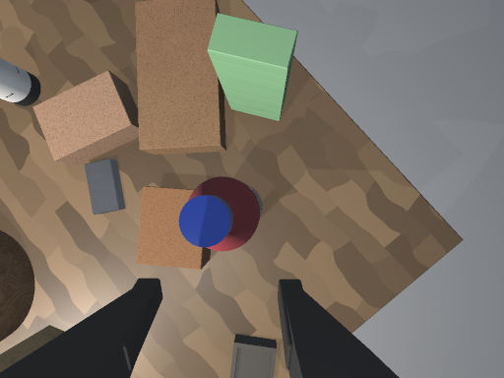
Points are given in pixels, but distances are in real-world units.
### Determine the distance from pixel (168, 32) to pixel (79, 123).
Around 15.6 centimeters.

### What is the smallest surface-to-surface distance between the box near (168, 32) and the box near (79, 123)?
Around 0.8 centimeters.

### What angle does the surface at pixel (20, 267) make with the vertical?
Around 6 degrees.

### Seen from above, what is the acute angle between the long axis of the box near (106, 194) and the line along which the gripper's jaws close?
Around 78 degrees.

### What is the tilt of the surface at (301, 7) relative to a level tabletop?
Around 0 degrees.

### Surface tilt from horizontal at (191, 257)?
Around 0 degrees.

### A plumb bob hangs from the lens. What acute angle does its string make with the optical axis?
Around 4 degrees.

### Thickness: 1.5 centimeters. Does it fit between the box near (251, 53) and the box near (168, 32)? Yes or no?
No.

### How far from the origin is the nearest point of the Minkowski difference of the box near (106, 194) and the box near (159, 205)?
Around 4.5 centimeters.

